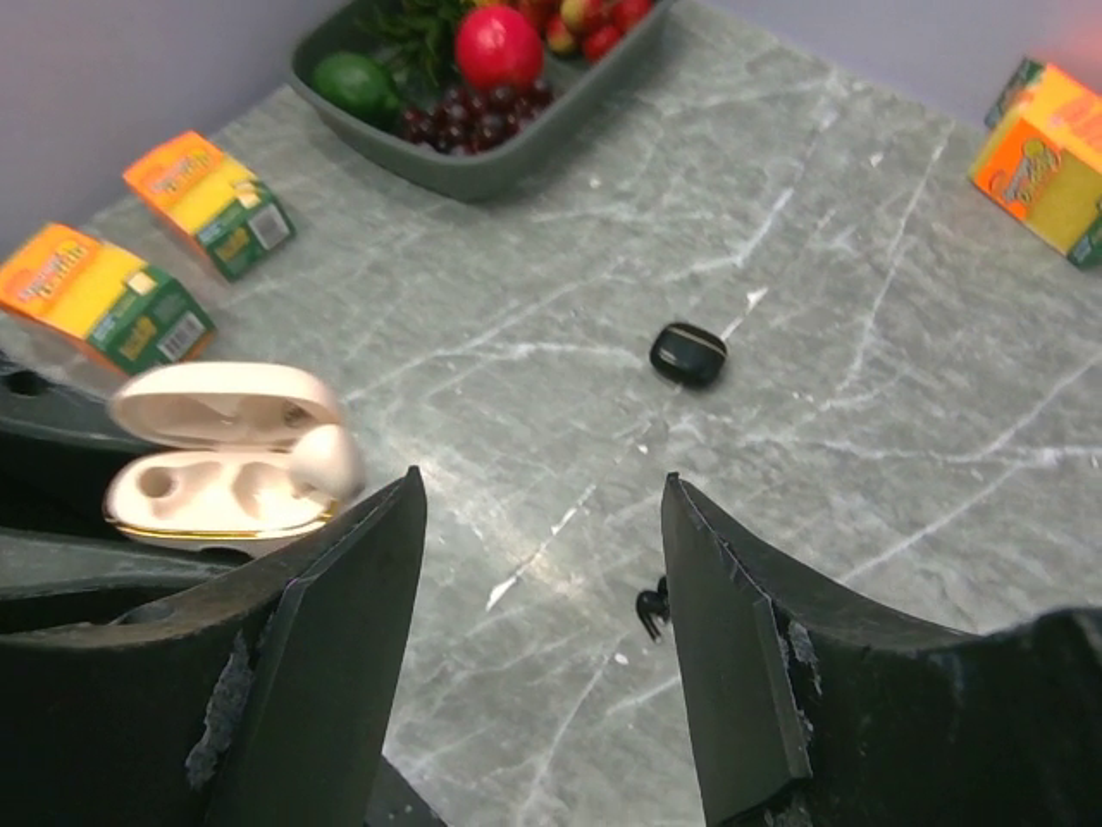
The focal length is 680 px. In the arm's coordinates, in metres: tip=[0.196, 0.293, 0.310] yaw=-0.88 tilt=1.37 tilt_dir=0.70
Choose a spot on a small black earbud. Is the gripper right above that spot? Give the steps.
Small black earbud: pixel (653, 607)
Where the gripper would land: (584, 671)
Error right in the picture ≈ 0.045 m
Error up in the picture ≈ 0.038 m
Picture right, in the arm's axes = (cos(yaw), sin(yaw)) = (cos(-0.88), sin(-0.88)) = (0.637, -0.771)
Picture up, in the arm's axes = (-sin(yaw), cos(yaw)) = (0.771, 0.637)
Move = error right × picture right + error up × picture up = 0.045 × (0.637, -0.771) + 0.038 × (0.771, 0.637) = (0.058, -0.010) m
New position = tip + move = (0.196, 0.293) + (0.058, -0.010) = (0.254, 0.283) m
Length of the move = √(0.058² + (-0.010)²) = 0.059 m
Lined up (within 0.02 m)? 0.059 ≥ 0.02, so no
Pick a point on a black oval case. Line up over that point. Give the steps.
Black oval case: pixel (689, 354)
Where the gripper would land: (584, 671)
Error right in the picture ≈ 0.079 m
Error up in the picture ≈ 0.213 m
Picture right, in the arm's axes = (cos(yaw), sin(yaw)) = (cos(-0.88), sin(-0.88)) = (0.637, -0.771)
Picture up, in the arm's axes = (-sin(yaw), cos(yaw)) = (0.771, 0.637)
Move = error right × picture right + error up × picture up = 0.079 × (0.637, -0.771) + 0.213 × (0.771, 0.637) = (0.215, 0.075) m
New position = tip + move = (0.196, 0.293) + (0.215, 0.075) = (0.411, 0.368) m
Length of the move = √(0.215² + 0.075²) = 0.228 m
Already lined up (within 0.02 m)? 0.228 ≥ 0.02, so no
